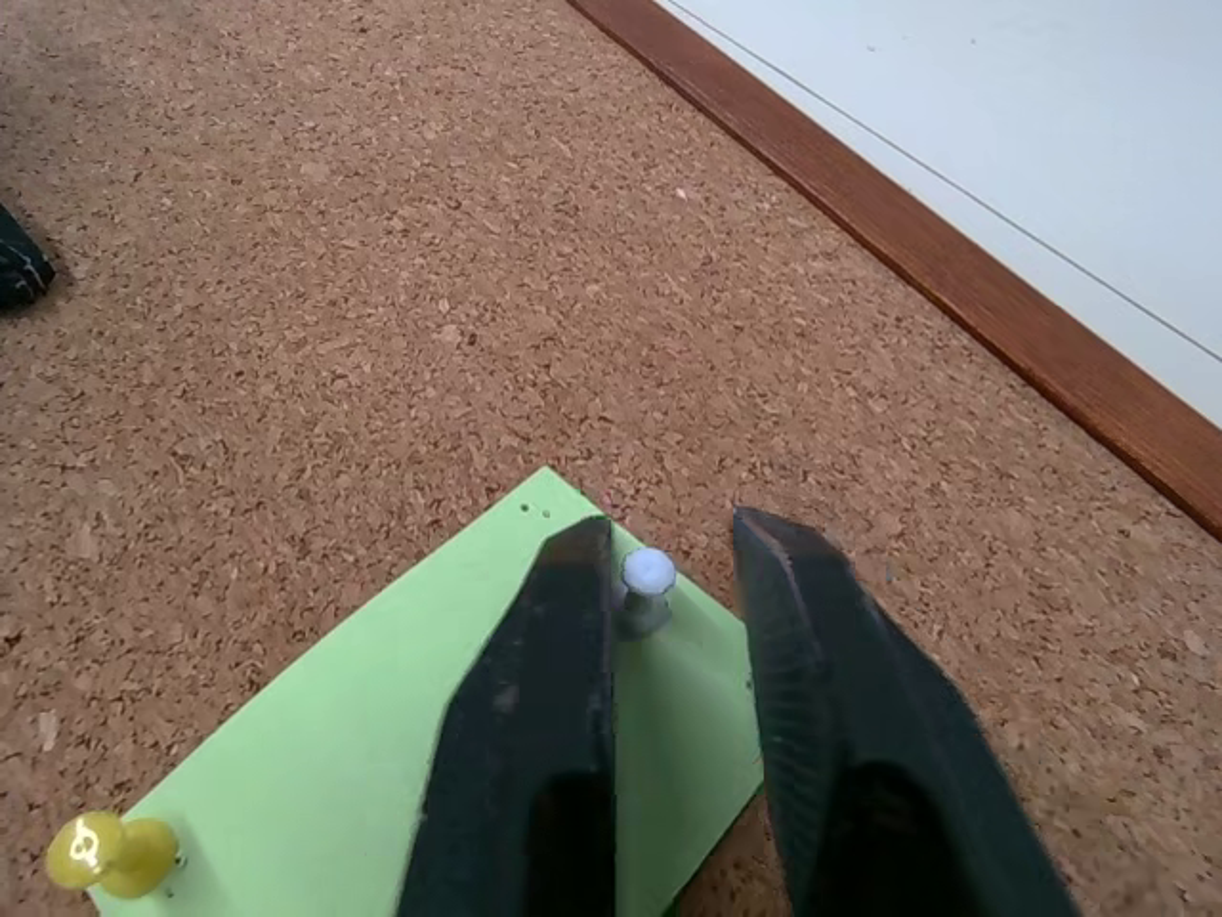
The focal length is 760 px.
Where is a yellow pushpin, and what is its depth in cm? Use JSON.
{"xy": [111, 854], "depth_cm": 7.3}
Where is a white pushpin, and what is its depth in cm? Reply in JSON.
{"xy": [652, 574], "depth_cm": 9.2}
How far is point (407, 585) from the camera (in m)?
0.102
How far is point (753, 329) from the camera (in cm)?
13.4
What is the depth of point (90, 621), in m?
0.097
